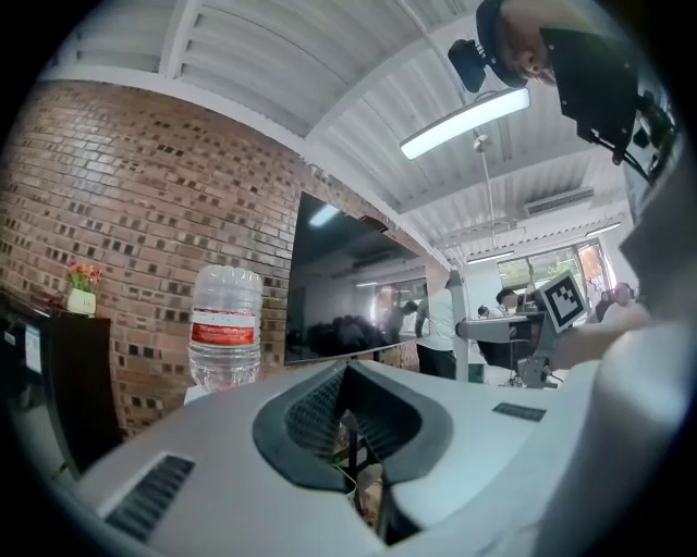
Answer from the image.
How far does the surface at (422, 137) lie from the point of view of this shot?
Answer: ~1082 millimetres
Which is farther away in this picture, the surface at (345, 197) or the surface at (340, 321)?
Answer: The surface at (345, 197)
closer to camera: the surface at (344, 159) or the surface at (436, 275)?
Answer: The surface at (344, 159)
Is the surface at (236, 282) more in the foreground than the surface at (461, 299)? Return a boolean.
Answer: False
